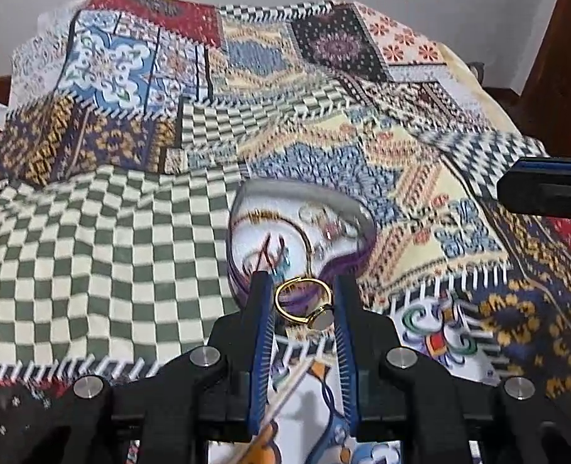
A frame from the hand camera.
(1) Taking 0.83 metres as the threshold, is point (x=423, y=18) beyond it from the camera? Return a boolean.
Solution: True
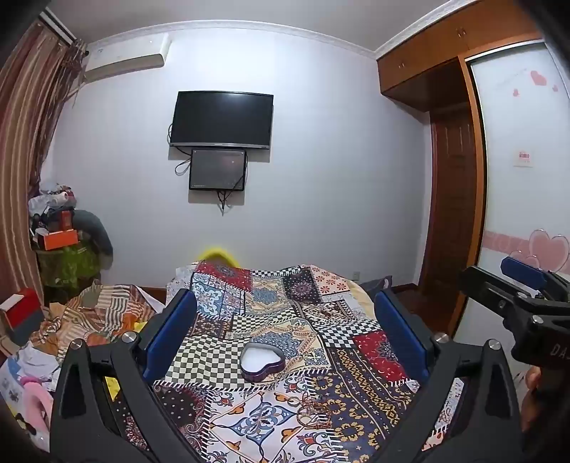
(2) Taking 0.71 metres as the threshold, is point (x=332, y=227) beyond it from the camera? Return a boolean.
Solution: True
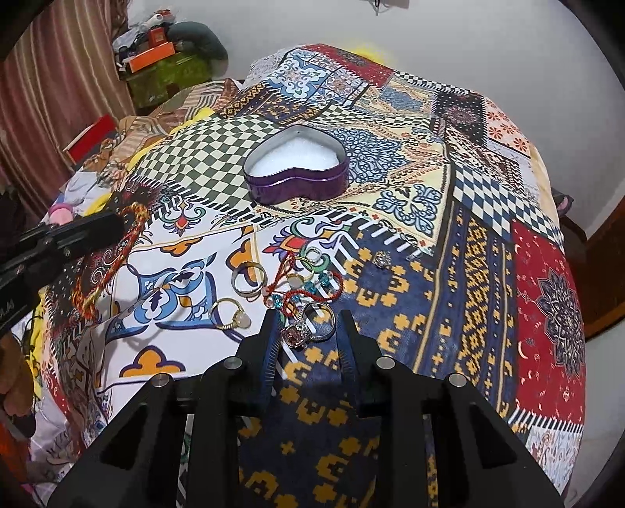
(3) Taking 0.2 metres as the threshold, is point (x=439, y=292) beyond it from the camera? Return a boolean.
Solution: False
